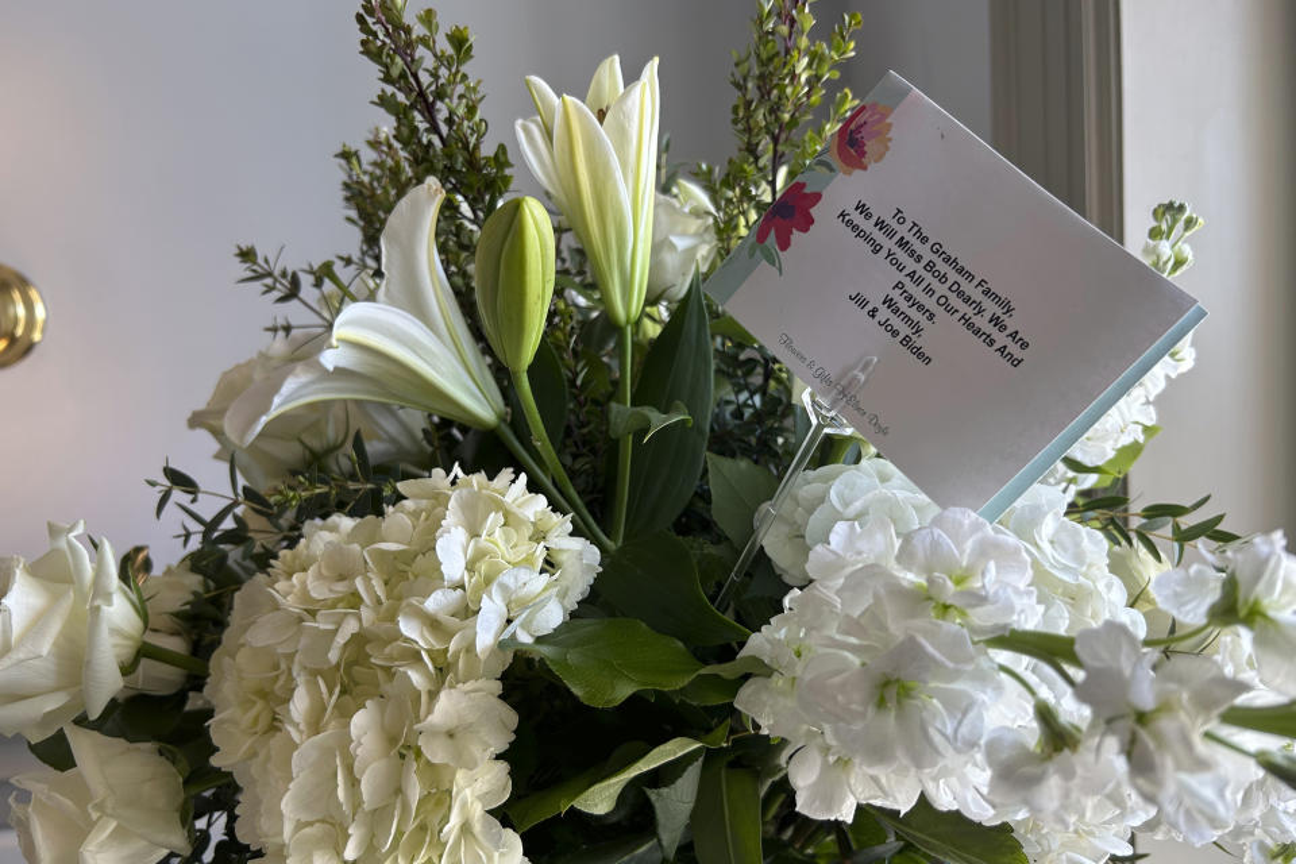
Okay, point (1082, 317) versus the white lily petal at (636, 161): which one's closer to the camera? point (1082, 317)
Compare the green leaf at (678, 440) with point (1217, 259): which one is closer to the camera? the green leaf at (678, 440)
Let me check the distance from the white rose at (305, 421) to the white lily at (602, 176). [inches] 6 in
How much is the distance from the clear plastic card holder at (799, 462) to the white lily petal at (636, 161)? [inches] 5 in
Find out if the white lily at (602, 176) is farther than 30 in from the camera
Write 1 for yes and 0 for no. 0
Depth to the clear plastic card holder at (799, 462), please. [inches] 21 in
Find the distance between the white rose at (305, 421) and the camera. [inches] 24 in
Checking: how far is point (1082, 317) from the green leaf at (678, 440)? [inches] 7 in
